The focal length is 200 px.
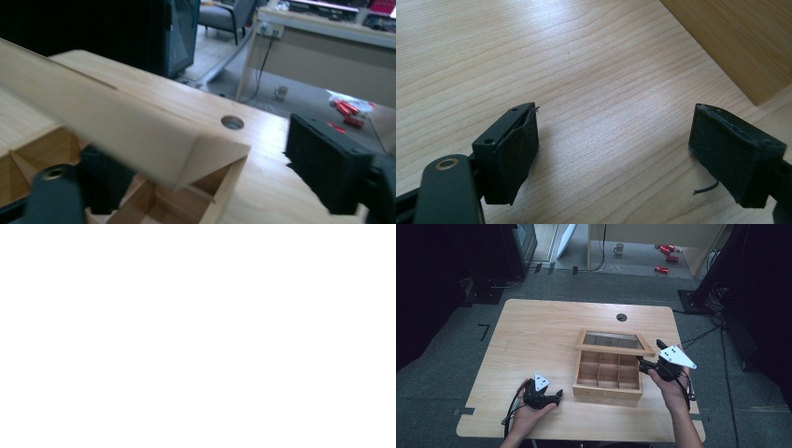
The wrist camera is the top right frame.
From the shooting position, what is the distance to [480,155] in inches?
2.40

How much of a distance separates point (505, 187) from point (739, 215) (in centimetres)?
10.1

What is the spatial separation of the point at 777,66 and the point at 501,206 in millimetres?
150

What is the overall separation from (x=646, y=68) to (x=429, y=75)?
0.448 ft

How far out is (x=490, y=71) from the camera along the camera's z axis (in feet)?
0.420

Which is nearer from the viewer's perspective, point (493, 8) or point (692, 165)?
point (692, 165)

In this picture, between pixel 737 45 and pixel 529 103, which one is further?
pixel 737 45

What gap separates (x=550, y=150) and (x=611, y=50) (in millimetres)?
77

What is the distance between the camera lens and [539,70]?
128 mm

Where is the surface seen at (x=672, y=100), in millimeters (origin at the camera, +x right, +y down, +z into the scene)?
(46, -7, 119)

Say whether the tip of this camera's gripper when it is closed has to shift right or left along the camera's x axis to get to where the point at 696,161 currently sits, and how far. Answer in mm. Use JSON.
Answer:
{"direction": "right", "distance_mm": 43}

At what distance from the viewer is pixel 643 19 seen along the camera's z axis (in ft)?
0.487

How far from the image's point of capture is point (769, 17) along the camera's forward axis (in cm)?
9.7

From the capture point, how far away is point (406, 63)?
13.1 cm

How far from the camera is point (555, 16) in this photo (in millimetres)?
150

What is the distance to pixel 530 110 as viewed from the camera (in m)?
0.087

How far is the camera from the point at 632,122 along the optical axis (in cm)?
11.3

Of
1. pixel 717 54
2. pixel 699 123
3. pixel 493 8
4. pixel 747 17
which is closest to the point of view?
pixel 699 123

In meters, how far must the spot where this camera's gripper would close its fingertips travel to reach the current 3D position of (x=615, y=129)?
0.004

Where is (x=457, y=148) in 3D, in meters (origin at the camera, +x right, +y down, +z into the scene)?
(-0.072, 0.019, 0.107)

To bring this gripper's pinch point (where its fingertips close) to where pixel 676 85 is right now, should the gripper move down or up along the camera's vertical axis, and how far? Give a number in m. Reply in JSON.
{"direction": "up", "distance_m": 0.024}

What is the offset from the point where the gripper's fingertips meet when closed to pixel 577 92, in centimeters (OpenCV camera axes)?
(-1.9, -2.0, 0.8)

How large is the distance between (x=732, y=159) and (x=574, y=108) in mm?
78

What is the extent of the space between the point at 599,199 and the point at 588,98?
0.182ft

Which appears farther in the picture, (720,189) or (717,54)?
(717,54)

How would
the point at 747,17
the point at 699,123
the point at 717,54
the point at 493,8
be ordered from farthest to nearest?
the point at 493,8 → the point at 717,54 → the point at 747,17 → the point at 699,123

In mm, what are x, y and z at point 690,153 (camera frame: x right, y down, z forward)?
(50, 21, 105)
